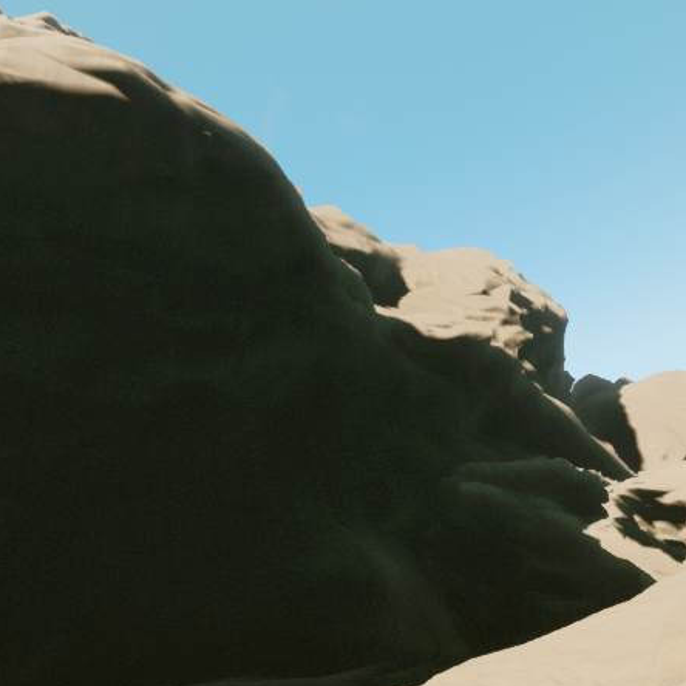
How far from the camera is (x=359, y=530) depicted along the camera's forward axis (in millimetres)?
24771

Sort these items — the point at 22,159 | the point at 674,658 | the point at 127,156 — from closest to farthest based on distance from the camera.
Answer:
the point at 674,658, the point at 22,159, the point at 127,156

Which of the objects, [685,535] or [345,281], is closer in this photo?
[685,535]

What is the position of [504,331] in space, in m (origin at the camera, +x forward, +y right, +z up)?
(54.77, 16.88, 1.46)

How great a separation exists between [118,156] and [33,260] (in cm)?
727

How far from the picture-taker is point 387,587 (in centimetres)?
2171

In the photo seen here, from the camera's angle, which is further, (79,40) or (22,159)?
(79,40)

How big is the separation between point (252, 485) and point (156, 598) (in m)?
6.59

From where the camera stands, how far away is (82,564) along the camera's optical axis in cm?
1622

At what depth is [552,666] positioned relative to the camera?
676 centimetres

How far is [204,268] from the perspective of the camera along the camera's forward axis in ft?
83.3

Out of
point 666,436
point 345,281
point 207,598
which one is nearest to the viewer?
point 207,598

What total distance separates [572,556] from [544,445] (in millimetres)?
21787

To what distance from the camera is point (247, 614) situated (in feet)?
58.0

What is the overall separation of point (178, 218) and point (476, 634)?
2585cm

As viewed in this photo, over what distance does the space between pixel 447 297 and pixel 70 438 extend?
4797cm

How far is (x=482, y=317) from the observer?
55.9 m

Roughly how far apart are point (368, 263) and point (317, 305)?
36074 mm

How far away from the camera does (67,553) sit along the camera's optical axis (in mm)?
16257

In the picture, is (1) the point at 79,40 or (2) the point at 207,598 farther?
(1) the point at 79,40

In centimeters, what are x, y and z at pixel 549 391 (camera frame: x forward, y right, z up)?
(6162, 2388, -544)

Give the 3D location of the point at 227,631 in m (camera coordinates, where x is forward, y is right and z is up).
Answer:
(16.94, -3.93, -9.57)

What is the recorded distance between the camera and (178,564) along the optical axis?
1806cm
